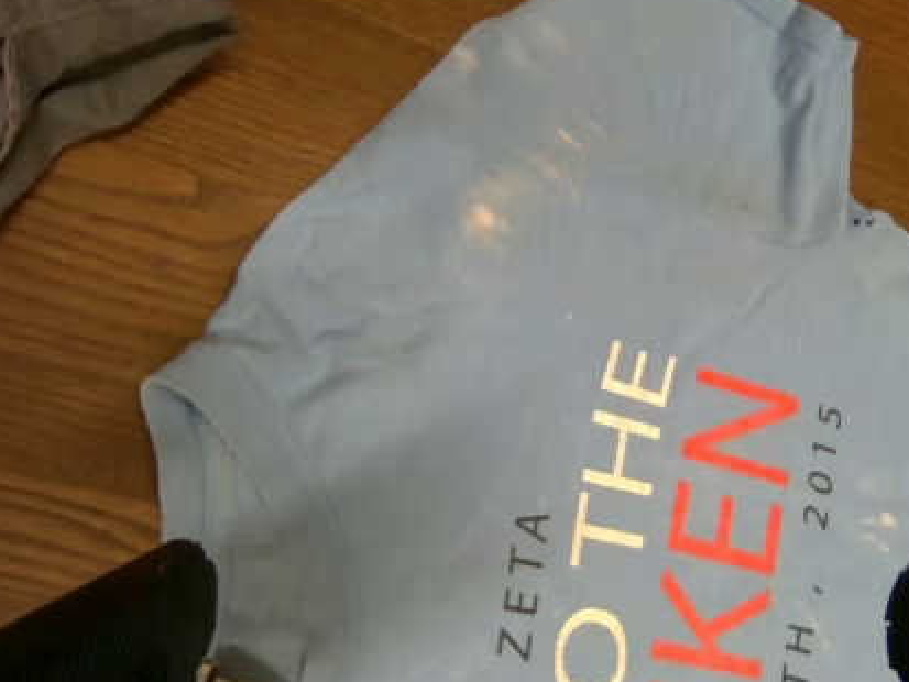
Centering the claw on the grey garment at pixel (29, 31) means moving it 6.1 inches left and 2.3 inches up.
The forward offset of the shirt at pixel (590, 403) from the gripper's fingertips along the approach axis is 7.6 inches.
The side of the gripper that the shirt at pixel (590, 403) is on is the right.
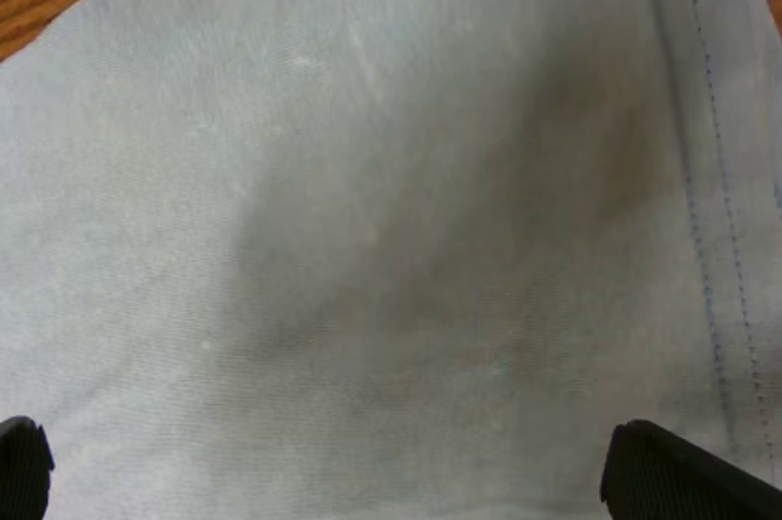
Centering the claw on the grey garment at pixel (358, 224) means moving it 0.3 inches right and 0.5 inches up.
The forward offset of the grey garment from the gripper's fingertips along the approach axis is 2.5 inches.
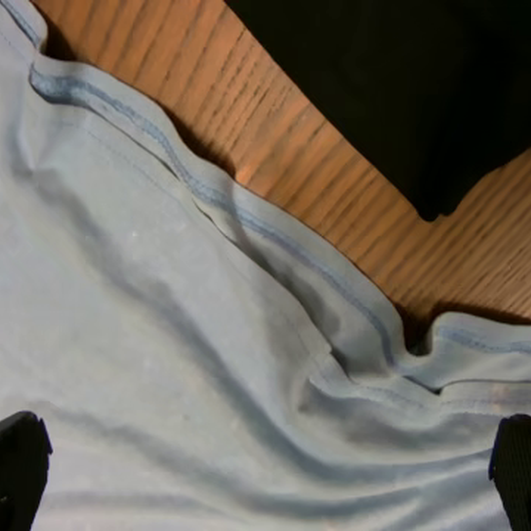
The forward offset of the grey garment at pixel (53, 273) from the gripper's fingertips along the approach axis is 5.7 inches.
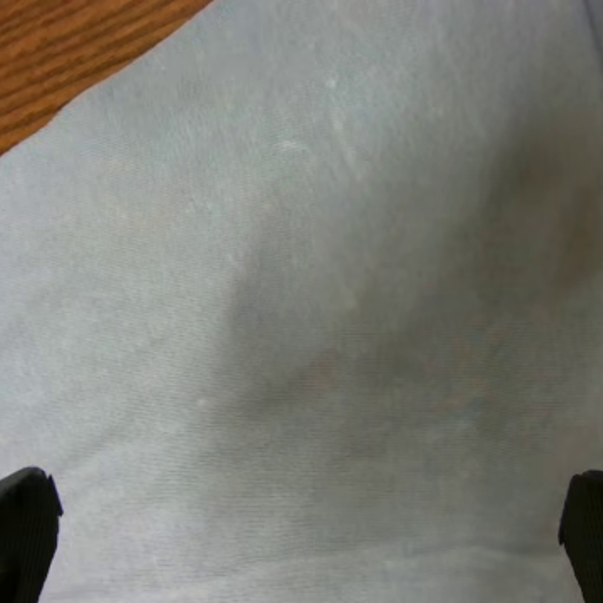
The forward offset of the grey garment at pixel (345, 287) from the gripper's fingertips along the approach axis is 2.5 inches.
